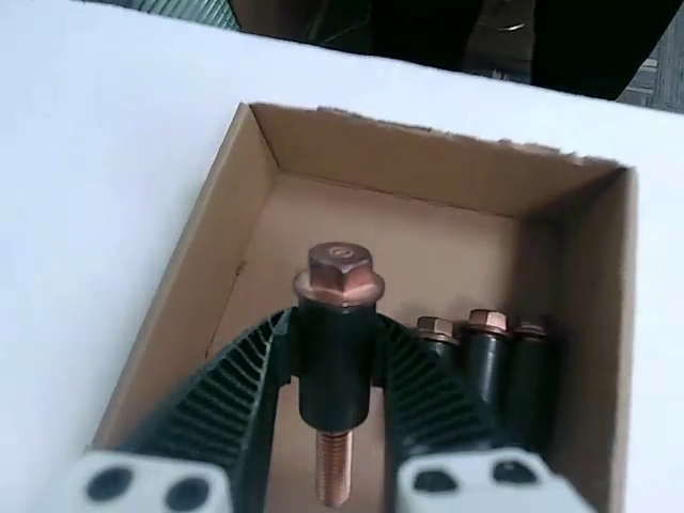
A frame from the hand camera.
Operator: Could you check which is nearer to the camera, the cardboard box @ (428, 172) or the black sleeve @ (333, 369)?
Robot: The black sleeve.
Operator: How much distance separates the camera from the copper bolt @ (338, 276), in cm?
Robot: 11.7 centimeters.
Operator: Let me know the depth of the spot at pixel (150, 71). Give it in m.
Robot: 0.279 meters.
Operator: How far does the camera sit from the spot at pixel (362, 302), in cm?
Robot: 12.0 centimeters.
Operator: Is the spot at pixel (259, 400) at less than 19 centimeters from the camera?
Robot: Yes.
